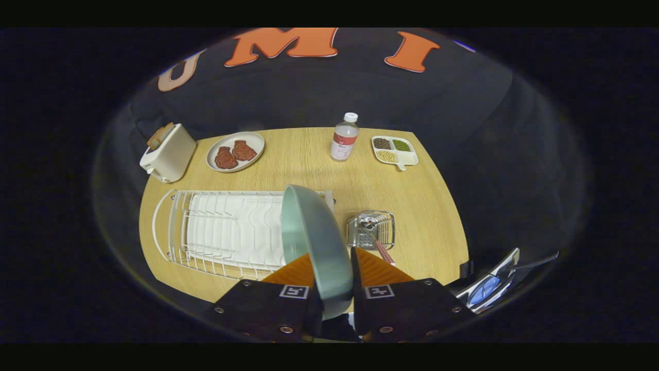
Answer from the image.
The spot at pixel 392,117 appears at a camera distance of 53.9 cm.
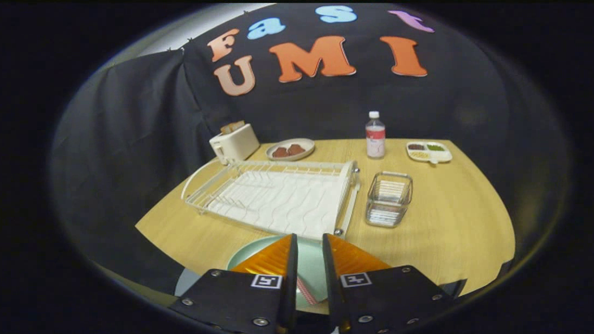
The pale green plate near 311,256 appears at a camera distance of 24.5 cm.
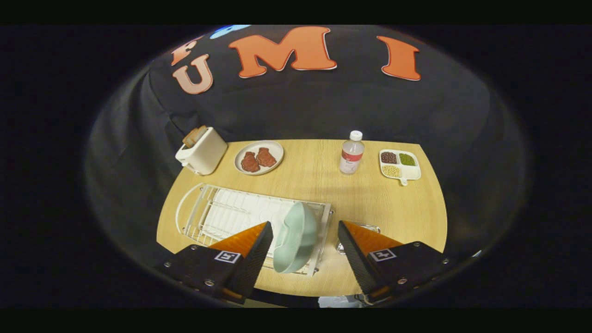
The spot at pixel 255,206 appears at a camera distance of 42.8 cm.
